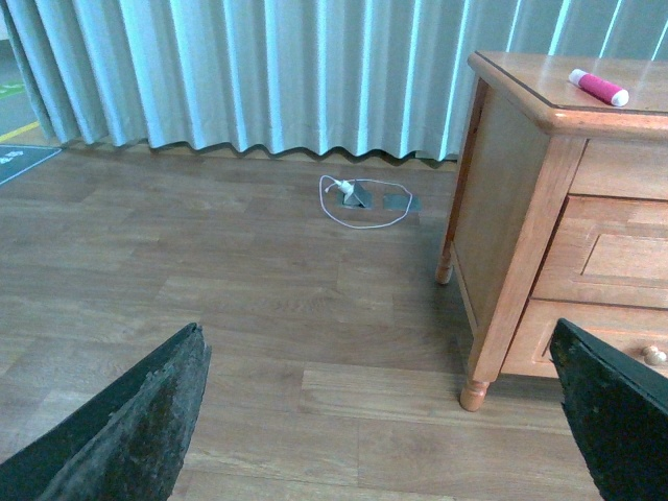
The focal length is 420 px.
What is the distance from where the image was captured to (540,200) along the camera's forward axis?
470 millimetres

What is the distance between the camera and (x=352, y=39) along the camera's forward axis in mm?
1435

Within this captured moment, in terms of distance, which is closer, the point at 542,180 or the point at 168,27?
the point at 542,180

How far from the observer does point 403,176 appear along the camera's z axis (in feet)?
5.121

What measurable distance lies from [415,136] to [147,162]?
1.041 m

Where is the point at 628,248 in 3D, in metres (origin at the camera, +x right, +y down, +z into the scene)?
(0.357, -0.009, 0.498)

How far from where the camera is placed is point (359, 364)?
800 mm

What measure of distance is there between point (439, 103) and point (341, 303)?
96.6 centimetres

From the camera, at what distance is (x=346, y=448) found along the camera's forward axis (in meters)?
0.653

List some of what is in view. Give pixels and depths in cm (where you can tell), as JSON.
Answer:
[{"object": "white cord", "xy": [360, 199]}, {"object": "pink marker", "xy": [597, 88], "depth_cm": 44.7}]

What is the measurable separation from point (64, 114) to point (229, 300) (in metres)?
1.266

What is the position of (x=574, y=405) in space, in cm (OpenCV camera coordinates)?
(5.2, 3.2, 8.9)

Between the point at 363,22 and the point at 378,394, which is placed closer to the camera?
the point at 378,394

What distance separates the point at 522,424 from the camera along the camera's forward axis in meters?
0.694

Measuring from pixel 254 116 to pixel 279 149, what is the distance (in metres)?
0.155

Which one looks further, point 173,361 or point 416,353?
point 416,353

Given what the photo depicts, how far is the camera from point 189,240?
45.02 inches

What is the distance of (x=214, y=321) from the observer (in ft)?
2.917
